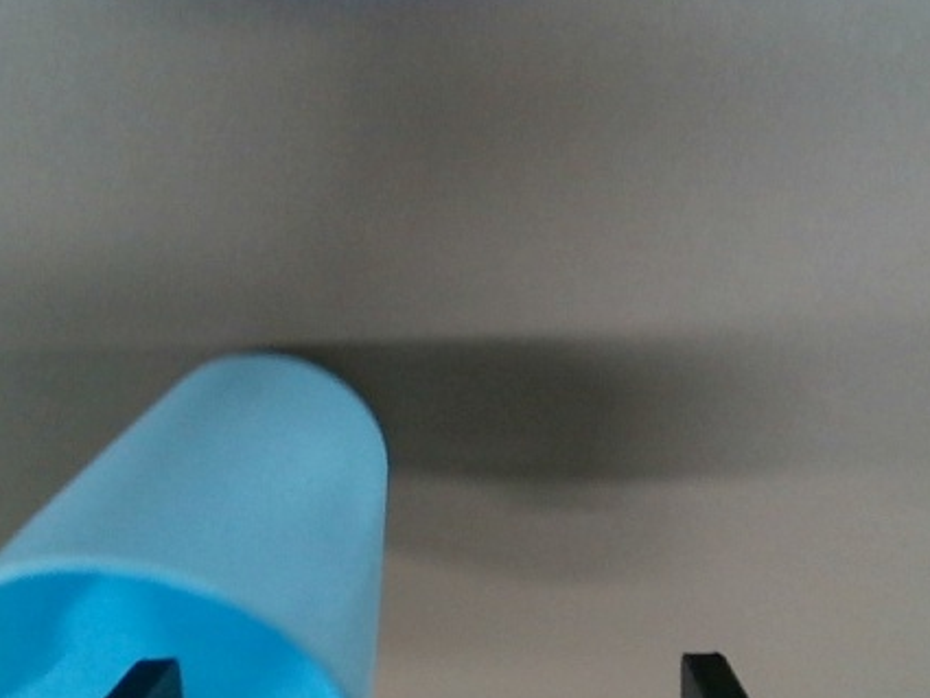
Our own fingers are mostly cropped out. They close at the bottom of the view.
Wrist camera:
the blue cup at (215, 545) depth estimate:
14 cm
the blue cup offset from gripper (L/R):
4 cm left
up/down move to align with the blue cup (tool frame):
3 cm up
